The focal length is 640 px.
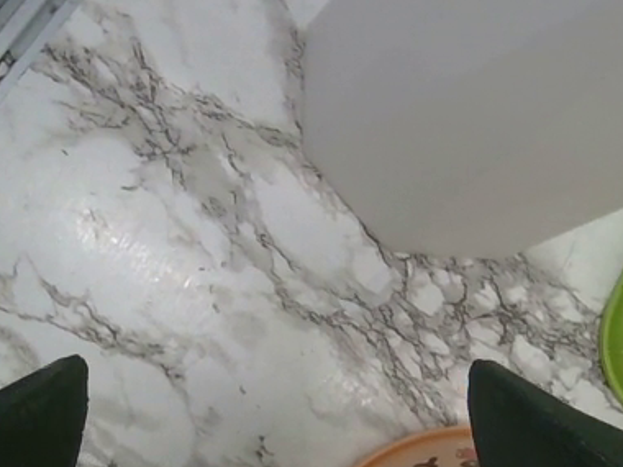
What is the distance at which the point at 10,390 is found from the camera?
11.7cm

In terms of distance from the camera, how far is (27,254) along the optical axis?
379 mm

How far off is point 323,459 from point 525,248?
190 mm

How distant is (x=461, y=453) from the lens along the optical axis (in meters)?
0.373

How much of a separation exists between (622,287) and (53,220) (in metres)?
0.396

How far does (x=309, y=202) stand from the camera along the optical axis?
42.7 cm

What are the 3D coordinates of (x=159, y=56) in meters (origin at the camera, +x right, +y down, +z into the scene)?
(-0.096, -0.111, 0.415)

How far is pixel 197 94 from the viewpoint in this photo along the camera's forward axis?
0.418 meters

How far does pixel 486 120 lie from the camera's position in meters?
0.279

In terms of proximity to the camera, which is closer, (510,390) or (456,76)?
(510,390)

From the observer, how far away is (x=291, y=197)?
42.4 centimetres

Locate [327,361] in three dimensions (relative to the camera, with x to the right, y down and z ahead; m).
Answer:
(0.010, 0.084, 0.415)

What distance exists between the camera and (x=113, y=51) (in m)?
0.409

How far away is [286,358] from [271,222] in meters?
0.088

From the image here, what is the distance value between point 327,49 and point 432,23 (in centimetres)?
12.2

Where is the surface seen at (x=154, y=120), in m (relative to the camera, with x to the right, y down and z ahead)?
(-0.098, -0.070, 0.409)

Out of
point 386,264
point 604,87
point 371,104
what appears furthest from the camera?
point 386,264

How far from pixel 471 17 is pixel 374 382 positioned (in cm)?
24.6

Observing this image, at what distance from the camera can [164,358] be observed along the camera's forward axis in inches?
15.37

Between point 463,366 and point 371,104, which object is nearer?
point 371,104

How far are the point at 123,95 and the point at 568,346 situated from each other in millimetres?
350

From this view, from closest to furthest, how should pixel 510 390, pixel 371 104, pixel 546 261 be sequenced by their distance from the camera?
1. pixel 510 390
2. pixel 371 104
3. pixel 546 261

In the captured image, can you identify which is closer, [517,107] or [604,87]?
[604,87]
